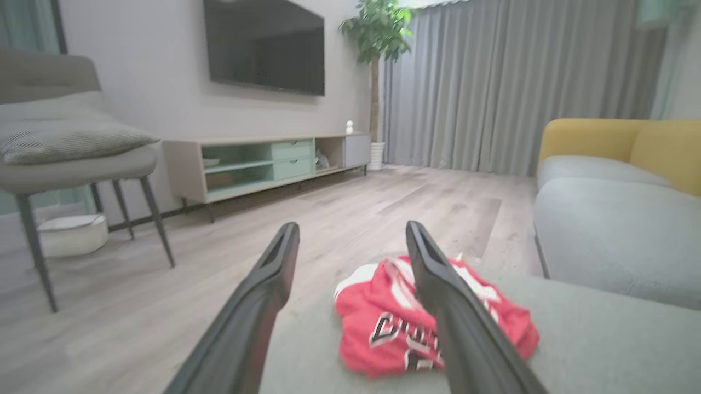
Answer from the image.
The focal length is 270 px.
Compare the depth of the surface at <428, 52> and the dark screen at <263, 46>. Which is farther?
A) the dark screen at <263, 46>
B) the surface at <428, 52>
B
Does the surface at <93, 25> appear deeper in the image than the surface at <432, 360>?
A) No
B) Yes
B
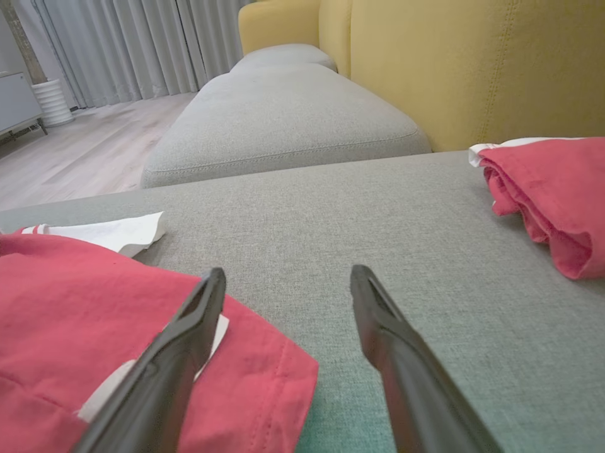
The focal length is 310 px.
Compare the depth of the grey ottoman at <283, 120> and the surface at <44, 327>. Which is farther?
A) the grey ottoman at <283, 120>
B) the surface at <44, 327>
A
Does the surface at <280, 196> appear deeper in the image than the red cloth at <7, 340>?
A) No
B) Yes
B
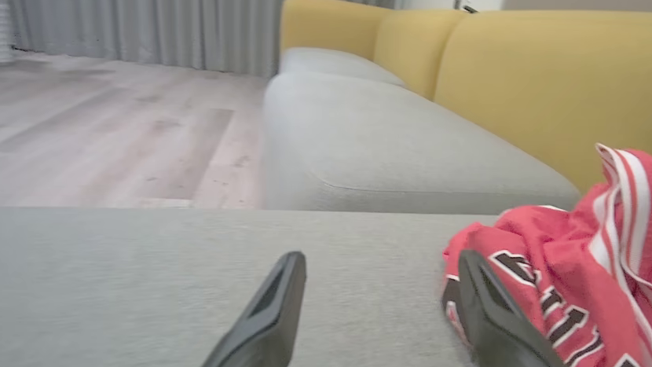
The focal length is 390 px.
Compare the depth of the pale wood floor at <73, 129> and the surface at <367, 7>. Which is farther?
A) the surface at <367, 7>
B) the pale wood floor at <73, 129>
A
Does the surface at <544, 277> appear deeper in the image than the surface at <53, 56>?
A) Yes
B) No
B
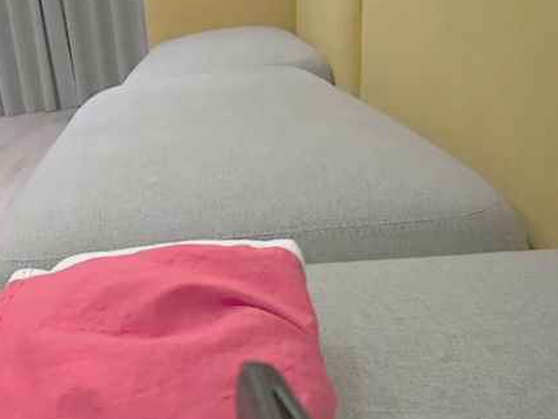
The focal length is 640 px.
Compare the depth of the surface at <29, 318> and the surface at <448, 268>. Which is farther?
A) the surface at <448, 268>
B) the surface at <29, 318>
A
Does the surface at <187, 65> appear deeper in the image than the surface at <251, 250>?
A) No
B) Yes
B
